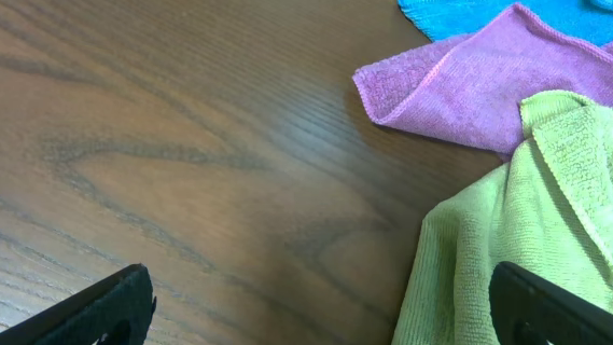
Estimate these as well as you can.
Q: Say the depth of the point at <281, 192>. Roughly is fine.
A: roughly 20 cm
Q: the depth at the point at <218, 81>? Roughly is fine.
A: roughly 22 cm
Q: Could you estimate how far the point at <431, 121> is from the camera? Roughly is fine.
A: roughly 22 cm
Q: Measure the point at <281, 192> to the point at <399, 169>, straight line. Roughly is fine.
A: roughly 8 cm
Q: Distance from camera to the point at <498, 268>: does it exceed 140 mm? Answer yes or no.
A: no
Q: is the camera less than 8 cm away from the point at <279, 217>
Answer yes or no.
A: no
